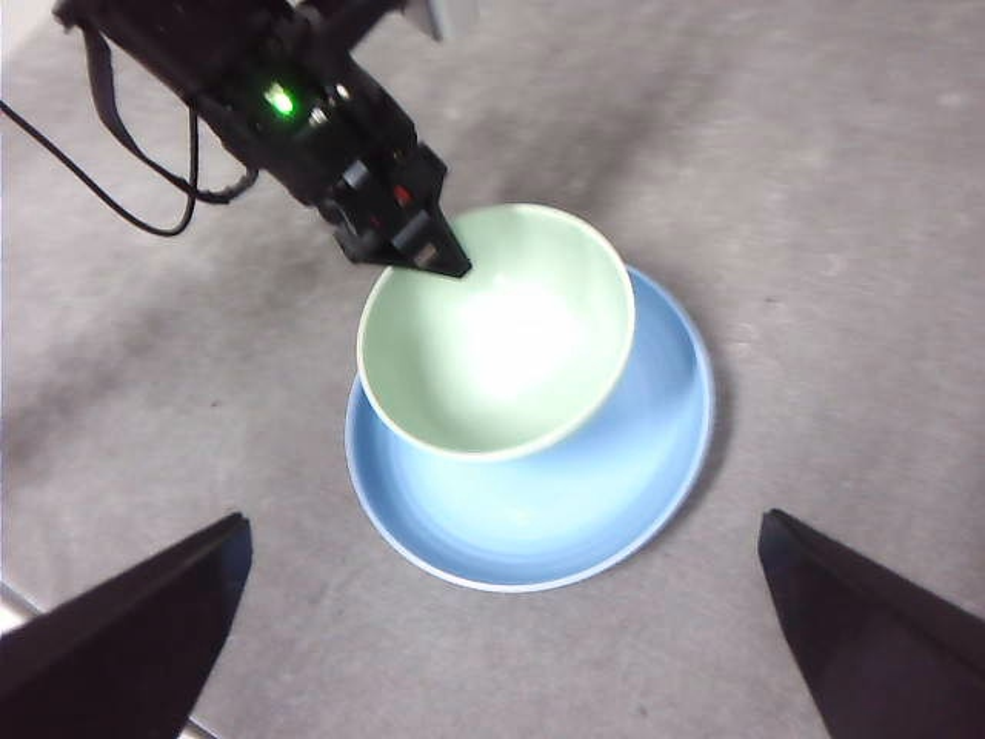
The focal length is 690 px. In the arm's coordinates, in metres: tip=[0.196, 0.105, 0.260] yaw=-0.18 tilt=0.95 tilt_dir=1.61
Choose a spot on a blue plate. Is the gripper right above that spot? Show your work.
Blue plate: at (545, 519)
Spot straight below the gripper: (651, 693)
Gap right in the picture ≈ -0.044 m
Gap up in the picture ≈ 0.081 m
Picture right, in the arm's axes = (cos(yaw), sin(yaw)) = (cos(-0.18), sin(-0.18)) = (0.984, -0.179)
Picture up, in the arm's axes = (-sin(yaw), cos(yaw)) = (0.179, 0.984)
Move = gap right * picture right + gap up * picture up = -0.044 * (0.984, -0.179) + 0.081 * (0.179, 0.984) = (-0.029, 0.088) m
Target = tip + move = (0.196, 0.105) + (-0.029, 0.088) = (0.167, 0.193) m
Distance to move = sqrt((-0.029)^2 + 0.088^2) = 0.093 m
Lined up (within 0.02 m)? 0.093 >= 0.02, so no
